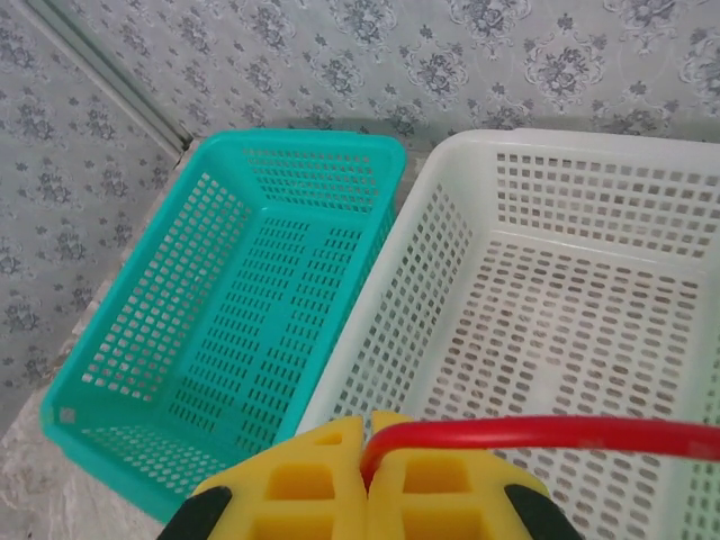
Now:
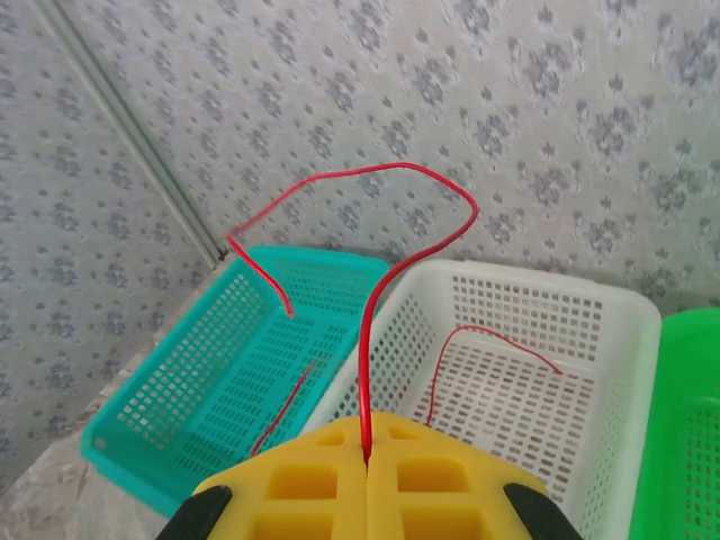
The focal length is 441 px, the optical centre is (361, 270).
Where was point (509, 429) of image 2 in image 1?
[581, 356]
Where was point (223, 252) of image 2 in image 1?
[186, 140]
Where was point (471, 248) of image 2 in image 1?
[515, 105]
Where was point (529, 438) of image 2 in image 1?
[610, 367]
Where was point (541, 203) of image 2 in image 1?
[640, 21]
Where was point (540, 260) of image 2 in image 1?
[617, 115]
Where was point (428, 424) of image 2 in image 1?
[472, 354]
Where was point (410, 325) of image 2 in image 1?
[440, 228]
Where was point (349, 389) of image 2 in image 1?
[369, 332]
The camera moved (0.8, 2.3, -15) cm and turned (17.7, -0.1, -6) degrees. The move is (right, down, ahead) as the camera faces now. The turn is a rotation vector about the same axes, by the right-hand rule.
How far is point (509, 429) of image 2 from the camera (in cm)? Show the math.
Match in image 1: (581, 356)
Lens distortion: small
With the camera's turn undone = (581, 356) rotated by (-17.7, 0.1, 6) degrees = (591, 539)
Disparity in y = 539 - 429 = 110 px
Pixels from centre = 539 - 270 = 269 px
Depth = (focal length × move down - pixels from centre × move ahead) / disparity = (441 × 2.3 - 269 × (-15)) / 110 = (1014.3 - (-4035)) / 110 = 5049.3 / 110 = 45.9 cm
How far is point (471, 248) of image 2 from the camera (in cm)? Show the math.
Match in image 1: (515, 105)
Lens distortion: small
With the camera's turn undone = (515, 105) rotated by (-17.7, 0.1, 6) degrees = (516, 264)
Disparity in x = 516 - 471 = 45 px
Pixels from centre = 516 - 361 = 155 px
Depth = (focal length × move right - pixels from centre × move ahead) / disparity = (441 × 0.8 - 155 × (-15)) / 45 = (352.8 - (-2325)) / 45 = 2677.8 / 45 = 59.5 cm
